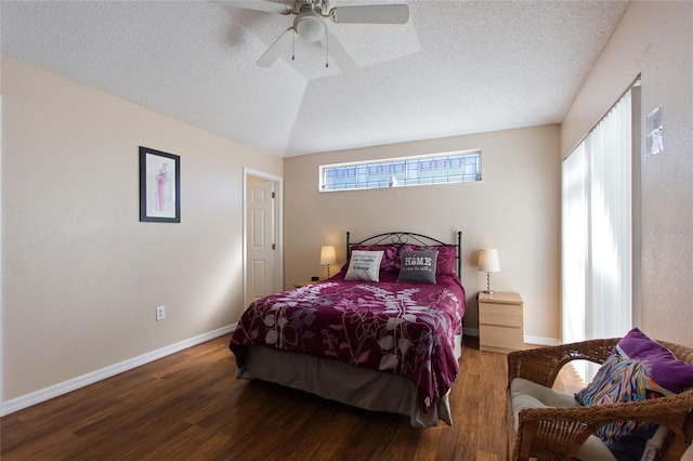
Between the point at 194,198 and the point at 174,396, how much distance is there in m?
2.06

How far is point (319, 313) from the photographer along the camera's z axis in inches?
84.7

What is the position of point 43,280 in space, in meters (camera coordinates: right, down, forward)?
(-2.32, 0.39, 2.27)

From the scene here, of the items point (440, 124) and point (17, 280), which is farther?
point (440, 124)

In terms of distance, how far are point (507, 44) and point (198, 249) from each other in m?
3.59

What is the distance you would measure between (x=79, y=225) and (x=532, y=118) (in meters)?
4.50

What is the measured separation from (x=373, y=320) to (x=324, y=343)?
389 mm

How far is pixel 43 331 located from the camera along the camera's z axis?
7.43 ft

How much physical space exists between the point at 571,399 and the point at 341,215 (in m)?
3.40

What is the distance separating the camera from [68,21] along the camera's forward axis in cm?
197

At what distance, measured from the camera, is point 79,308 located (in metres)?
2.47

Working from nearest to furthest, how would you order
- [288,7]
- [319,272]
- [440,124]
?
[288,7] < [440,124] < [319,272]

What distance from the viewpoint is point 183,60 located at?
246cm

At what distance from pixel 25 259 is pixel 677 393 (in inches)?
142

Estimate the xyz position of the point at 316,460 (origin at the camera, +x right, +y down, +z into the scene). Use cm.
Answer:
(-16, 125, 161)

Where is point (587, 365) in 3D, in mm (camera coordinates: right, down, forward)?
(1730, 968, 2123)

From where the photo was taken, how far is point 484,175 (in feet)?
11.9

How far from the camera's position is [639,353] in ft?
3.57

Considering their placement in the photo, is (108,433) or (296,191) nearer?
(108,433)

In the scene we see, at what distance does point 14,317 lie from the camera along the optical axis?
212 cm

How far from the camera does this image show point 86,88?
8.20ft

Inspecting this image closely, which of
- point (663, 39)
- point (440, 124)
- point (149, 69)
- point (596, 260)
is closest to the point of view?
point (663, 39)

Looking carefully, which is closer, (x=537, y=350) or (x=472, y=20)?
(x=537, y=350)
